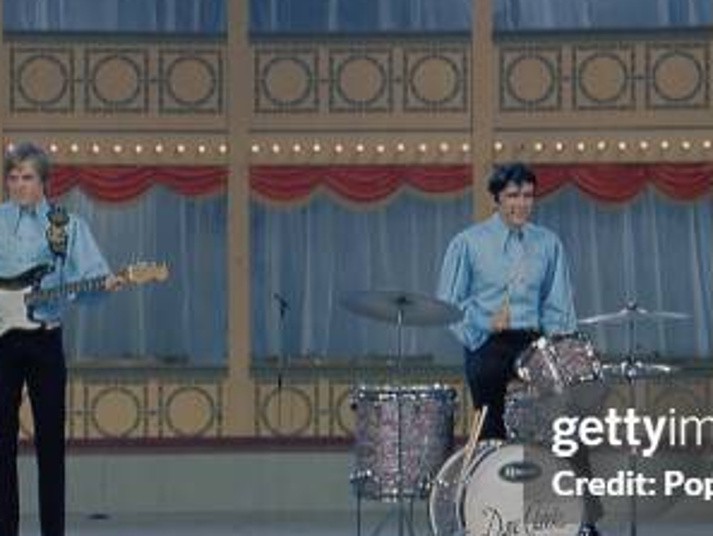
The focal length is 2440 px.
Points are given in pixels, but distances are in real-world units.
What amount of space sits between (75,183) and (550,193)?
3856 mm

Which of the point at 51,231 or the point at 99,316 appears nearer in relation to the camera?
the point at 51,231

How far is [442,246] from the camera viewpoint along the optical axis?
1998 cm

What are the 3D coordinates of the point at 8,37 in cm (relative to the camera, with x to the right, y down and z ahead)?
(-283, -187, 1984)

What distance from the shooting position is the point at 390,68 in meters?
20.0

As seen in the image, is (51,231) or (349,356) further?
(349,356)

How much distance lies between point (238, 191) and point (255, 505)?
2.79m

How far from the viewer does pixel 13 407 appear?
1058cm

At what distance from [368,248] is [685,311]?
8.63 ft

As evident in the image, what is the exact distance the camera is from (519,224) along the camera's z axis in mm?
11055

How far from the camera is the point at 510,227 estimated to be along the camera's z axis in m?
11.1

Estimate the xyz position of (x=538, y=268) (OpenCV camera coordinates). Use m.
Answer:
(0.83, 0.00, 11.11)

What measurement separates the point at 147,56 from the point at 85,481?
146 inches

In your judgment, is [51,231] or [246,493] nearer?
[51,231]

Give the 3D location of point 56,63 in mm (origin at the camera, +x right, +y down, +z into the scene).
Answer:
(-2441, -1660, 19878)

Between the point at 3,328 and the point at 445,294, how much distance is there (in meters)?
2.05

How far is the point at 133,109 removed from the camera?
19929 mm

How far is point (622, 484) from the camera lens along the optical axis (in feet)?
52.2

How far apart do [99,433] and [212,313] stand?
52.9 inches

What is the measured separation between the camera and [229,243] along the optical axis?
1996 cm

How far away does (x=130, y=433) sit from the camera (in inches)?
778
